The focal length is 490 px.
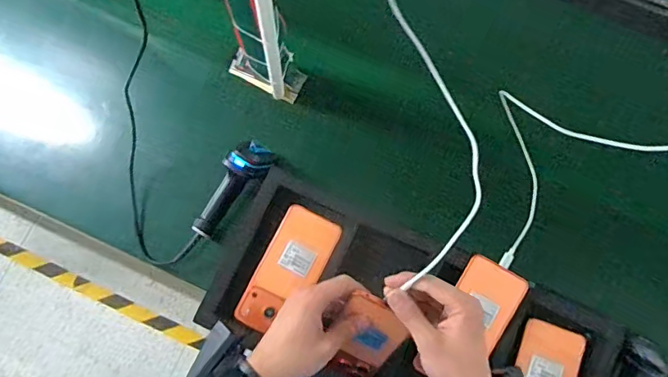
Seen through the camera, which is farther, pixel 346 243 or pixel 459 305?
pixel 346 243

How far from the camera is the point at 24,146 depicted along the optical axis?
810 mm

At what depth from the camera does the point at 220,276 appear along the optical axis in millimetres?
621

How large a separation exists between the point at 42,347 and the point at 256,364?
4.227 ft

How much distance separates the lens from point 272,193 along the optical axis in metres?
0.638

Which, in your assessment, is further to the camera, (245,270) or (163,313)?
(163,313)

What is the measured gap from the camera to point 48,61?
862mm

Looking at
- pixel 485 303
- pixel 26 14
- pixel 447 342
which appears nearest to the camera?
pixel 447 342

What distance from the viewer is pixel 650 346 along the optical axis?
0.685 m

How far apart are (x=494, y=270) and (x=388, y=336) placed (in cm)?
16.8

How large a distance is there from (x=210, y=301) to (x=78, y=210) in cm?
33.1

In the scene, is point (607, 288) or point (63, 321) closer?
point (607, 288)

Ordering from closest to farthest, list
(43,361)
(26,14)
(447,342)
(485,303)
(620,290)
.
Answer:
(447,342) → (485,303) → (620,290) → (26,14) → (43,361)

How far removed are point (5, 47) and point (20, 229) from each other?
862mm

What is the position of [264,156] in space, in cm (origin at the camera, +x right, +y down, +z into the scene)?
(-10.6, -4.9, 73.4)

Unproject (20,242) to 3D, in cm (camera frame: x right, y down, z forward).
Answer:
(-97.9, 16.7, 151.5)

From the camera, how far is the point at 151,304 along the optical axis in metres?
1.505

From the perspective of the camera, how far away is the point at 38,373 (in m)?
1.423

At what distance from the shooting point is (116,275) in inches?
59.39

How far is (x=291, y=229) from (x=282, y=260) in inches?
1.63

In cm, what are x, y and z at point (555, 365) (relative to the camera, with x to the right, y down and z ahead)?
(27.5, 21.9, 60.3)

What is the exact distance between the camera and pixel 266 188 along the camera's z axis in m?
0.641

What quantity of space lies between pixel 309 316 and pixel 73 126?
63.3 cm
